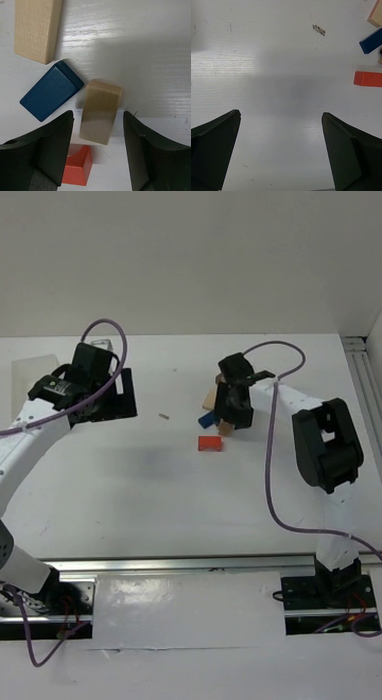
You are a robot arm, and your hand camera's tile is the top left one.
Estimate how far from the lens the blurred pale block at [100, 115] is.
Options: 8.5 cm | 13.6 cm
13.6 cm
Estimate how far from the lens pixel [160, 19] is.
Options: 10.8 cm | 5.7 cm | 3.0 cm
10.8 cm
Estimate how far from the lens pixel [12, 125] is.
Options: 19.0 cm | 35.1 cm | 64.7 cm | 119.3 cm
19.0 cm
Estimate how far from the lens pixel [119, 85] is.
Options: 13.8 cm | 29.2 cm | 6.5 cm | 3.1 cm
13.8 cm
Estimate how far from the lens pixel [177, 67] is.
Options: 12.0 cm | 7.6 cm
12.0 cm
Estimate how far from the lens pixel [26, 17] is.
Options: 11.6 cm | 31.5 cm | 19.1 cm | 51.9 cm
11.6 cm
